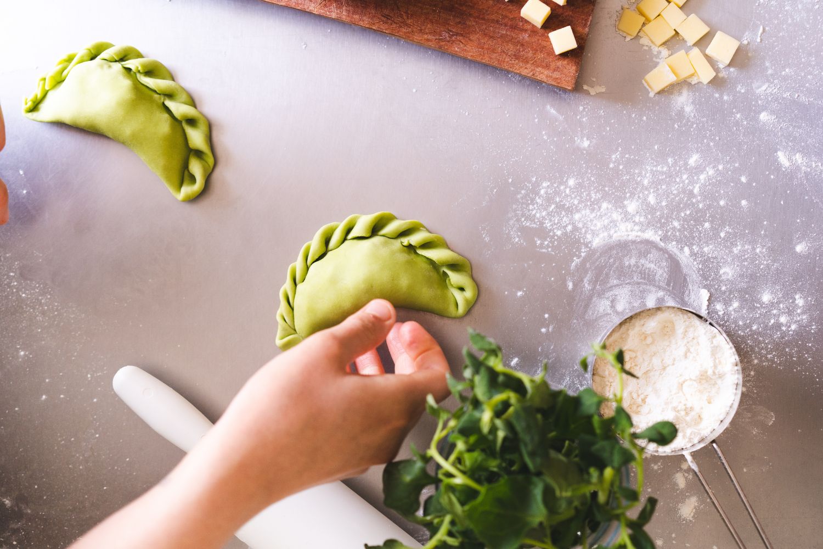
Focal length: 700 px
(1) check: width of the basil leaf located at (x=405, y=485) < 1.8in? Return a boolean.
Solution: True
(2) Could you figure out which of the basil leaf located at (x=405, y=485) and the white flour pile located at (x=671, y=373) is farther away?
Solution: white flour pile
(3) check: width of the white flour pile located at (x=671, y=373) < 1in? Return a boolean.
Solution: False
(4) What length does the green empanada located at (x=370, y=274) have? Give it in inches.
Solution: 4.7
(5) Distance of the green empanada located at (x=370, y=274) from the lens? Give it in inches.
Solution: 17.0
